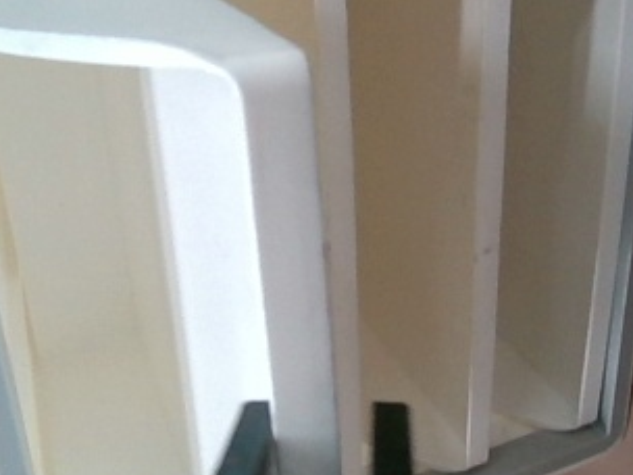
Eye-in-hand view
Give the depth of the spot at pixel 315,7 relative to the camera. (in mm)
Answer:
271
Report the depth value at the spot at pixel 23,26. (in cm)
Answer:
14.7
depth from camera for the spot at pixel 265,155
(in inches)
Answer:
5.1
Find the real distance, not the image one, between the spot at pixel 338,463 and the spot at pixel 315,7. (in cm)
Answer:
16.7
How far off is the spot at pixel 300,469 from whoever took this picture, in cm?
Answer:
15.4
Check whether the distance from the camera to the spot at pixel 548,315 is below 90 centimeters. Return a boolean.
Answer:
True
